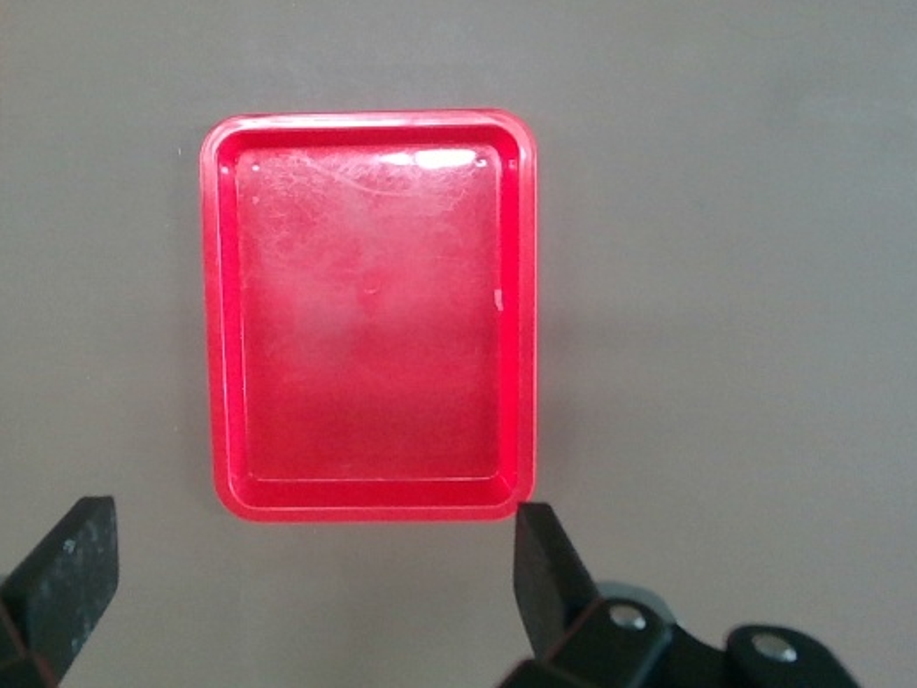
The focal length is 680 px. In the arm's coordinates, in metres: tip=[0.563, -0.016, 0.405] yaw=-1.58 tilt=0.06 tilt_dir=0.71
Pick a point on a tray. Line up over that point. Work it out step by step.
Tray: pixel (369, 236)
Where the gripper would land: (370, 307)
Offset right in the image ~ -0.001 m
Offset up in the image ~ 0.060 m
Image right, in the arm's axes = (cos(yaw), sin(yaw)) = (cos(-1.58), sin(-1.58)) = (-0.009, -1.000)
Image up, in the arm's axes = (-sin(yaw), cos(yaw)) = (1.000, -0.009)
Move = offset right * image right + offset up * image up = -0.001 * (-0.009, -1.000) + 0.060 * (1.000, -0.009) = (0.060, 0.000) m
New position = tip + move = (0.563, -0.016) + (0.060, 0.000) = (0.623, -0.016) m
Distance to move = sqrt(0.060**2 + 0.000**2) = 0.060 m
Lined up to begin with (within 0.02 m)? 0.060 >= 0.02, so no
